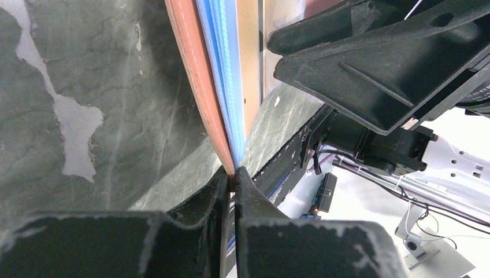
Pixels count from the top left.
<question>What is the separation between the fingertips and the light blue card @ (222, 69) in centimetres? Round it.</question>
<answer>Measured from the fingertips, the light blue card @ (222, 69) is 7 cm away.</answer>
